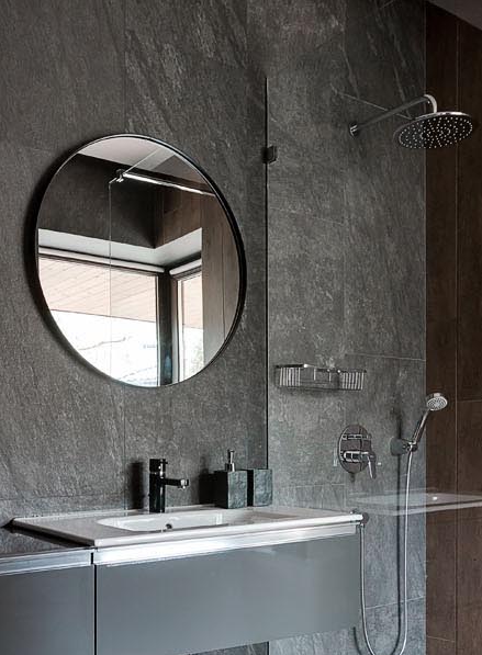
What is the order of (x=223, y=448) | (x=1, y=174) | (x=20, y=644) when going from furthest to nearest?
(x=223, y=448)
(x=1, y=174)
(x=20, y=644)

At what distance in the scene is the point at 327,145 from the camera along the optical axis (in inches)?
118

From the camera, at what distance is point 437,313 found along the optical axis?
8.59 ft

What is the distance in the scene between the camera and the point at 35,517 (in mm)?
2459

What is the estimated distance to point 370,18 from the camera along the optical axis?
2.91 metres

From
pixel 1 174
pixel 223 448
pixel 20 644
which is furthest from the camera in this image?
pixel 223 448

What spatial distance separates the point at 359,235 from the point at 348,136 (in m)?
0.34

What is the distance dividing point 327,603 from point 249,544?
1.22ft

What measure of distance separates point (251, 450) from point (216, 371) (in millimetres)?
314

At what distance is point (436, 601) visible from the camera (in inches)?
101

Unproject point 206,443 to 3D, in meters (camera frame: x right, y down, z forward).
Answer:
(-0.12, 0.40, 2.89)

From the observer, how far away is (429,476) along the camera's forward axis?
2.61 meters

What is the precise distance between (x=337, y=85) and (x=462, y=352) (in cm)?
105

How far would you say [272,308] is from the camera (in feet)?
10.1

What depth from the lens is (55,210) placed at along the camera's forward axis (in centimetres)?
257

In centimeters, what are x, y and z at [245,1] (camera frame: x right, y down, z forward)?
(1, -116, 317)

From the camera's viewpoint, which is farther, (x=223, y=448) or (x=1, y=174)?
(x=223, y=448)

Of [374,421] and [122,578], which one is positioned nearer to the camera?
[122,578]

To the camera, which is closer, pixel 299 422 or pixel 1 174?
pixel 1 174

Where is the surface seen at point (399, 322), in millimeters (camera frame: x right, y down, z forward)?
(488, -13, 2714)

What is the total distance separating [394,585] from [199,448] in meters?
0.76

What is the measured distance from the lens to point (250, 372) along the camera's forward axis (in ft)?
9.97

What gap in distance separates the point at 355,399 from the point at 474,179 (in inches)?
30.8
